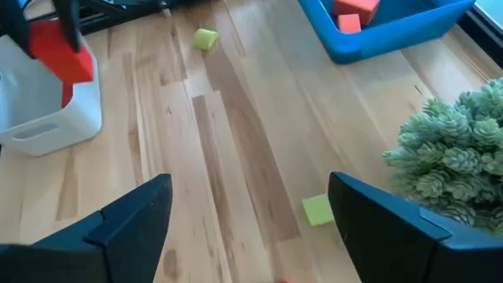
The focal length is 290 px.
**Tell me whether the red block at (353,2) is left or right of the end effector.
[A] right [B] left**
[A] right

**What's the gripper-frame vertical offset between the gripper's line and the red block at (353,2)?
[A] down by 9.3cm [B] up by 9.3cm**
[B] up by 9.3cm

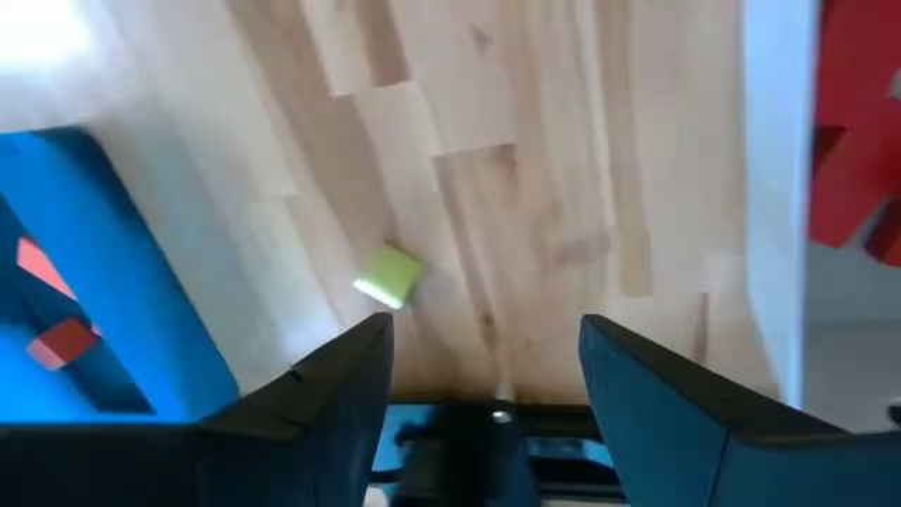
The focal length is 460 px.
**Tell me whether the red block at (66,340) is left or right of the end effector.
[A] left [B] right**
[A] left

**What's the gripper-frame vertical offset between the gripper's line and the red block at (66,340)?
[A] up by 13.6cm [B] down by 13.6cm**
[B] down by 13.6cm

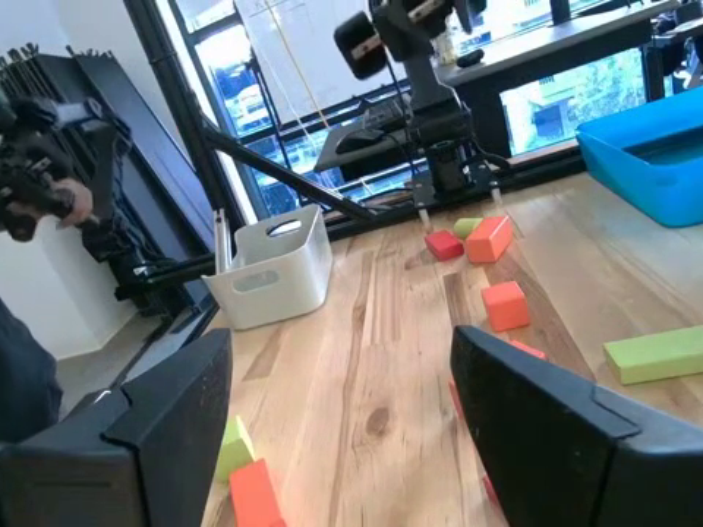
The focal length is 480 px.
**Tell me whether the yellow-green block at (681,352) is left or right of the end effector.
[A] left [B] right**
[B] right

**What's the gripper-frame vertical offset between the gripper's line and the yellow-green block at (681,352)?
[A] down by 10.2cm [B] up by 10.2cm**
[A] down by 10.2cm

